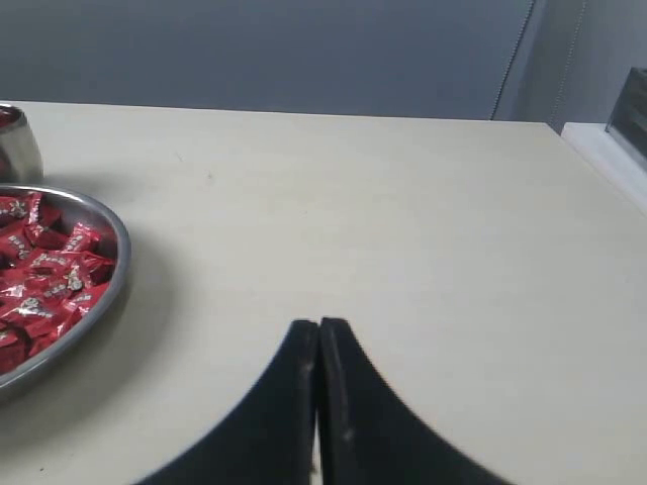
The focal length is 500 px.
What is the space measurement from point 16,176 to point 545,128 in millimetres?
624

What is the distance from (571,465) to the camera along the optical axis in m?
0.286

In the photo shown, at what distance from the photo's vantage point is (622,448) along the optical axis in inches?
11.66

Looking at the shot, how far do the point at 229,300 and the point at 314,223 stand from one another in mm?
123

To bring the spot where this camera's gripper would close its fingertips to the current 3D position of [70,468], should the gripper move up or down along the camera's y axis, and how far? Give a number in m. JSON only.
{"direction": "down", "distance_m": 0.099}

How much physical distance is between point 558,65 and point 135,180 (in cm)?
78.4

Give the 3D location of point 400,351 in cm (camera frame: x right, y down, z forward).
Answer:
(5.5, 9.0, 34.5)

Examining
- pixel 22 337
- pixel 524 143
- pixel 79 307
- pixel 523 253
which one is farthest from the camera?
pixel 524 143

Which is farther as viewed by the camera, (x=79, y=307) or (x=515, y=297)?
(x=515, y=297)

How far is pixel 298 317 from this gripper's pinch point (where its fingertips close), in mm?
248

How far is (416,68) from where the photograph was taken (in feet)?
3.153

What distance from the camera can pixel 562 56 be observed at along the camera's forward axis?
2.979 feet

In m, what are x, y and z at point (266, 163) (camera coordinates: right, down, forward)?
(-0.062, -0.065, 0.553)

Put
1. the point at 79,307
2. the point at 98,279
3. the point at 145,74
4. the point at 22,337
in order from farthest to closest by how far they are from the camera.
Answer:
the point at 145,74 → the point at 98,279 → the point at 79,307 → the point at 22,337

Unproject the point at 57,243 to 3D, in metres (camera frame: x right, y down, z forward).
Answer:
(-0.208, 0.017, 0.395)

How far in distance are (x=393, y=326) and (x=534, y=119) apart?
0.776 metres

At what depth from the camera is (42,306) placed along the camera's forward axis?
32.0cm

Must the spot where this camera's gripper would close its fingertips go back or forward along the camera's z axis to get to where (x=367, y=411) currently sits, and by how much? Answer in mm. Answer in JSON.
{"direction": "back", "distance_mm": 43}

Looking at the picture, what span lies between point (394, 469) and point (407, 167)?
52.1 cm

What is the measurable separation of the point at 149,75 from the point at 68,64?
0.445 ft

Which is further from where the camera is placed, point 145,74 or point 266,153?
point 145,74

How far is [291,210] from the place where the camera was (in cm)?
47.8

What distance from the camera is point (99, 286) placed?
352mm

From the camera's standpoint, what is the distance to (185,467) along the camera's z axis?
61mm

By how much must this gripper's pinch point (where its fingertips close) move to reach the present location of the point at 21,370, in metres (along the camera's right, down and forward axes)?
(-0.158, 0.047, 0.146)

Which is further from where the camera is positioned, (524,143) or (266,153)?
(524,143)

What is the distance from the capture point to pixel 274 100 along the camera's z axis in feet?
3.183
